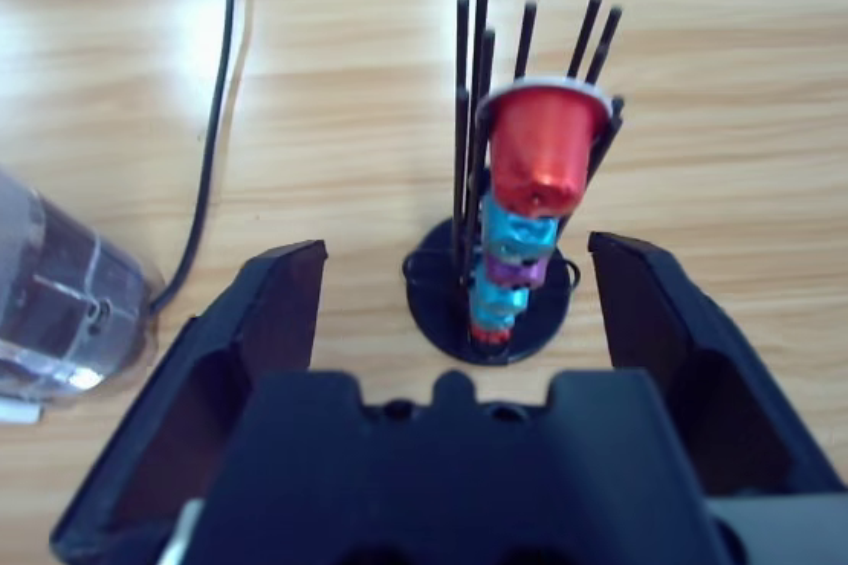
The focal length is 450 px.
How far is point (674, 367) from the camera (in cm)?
8.4
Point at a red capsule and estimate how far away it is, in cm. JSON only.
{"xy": [547, 125], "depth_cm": 11.1}
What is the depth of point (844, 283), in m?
0.317
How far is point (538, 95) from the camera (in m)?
0.111
